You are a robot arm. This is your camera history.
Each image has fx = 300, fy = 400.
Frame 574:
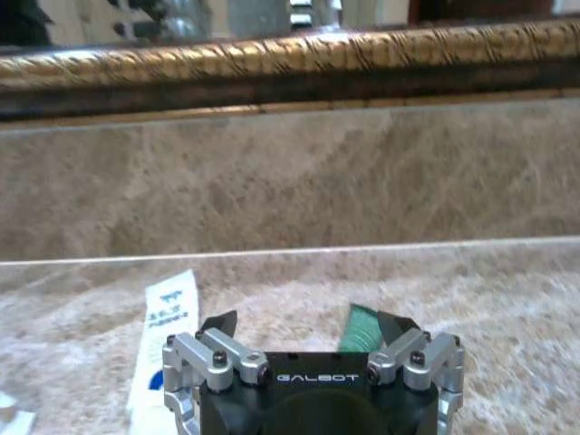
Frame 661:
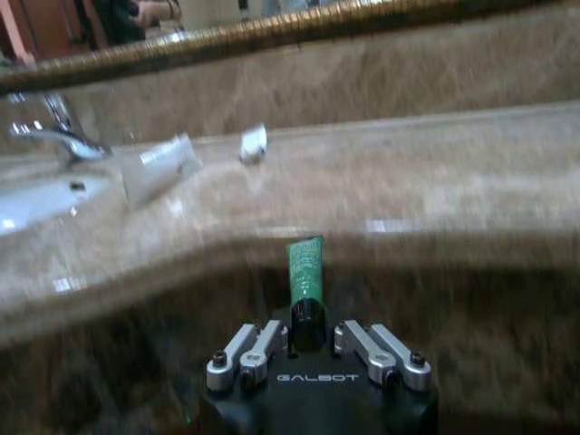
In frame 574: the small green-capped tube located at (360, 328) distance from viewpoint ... 247 mm
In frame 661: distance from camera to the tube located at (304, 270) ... 228 mm
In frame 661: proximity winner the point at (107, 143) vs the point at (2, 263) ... The point at (2, 263)
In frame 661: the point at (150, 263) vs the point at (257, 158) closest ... The point at (150, 263)
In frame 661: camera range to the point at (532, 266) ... 271 mm
